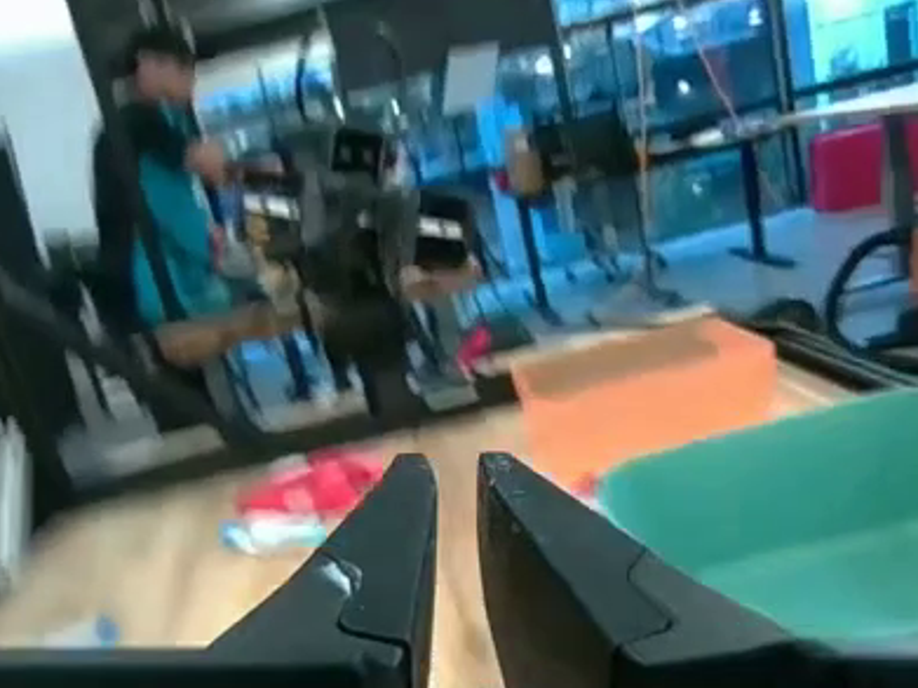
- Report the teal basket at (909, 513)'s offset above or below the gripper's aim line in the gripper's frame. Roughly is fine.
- It's 16 centimeters down in the gripper's frame.
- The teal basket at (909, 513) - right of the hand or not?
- Yes.
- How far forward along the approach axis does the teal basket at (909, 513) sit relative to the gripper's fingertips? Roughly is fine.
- Around 26 centimeters forward.
